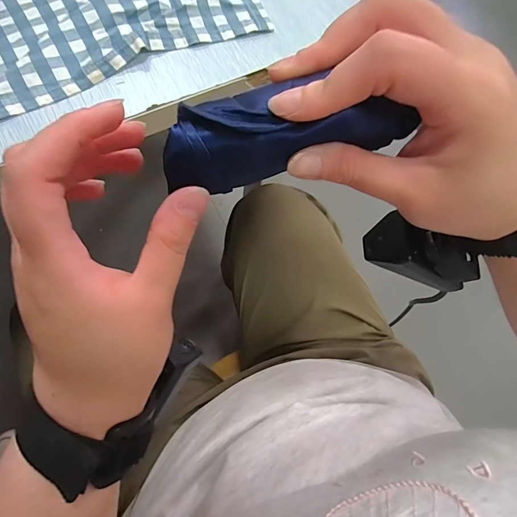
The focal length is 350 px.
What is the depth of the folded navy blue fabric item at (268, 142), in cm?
14.5
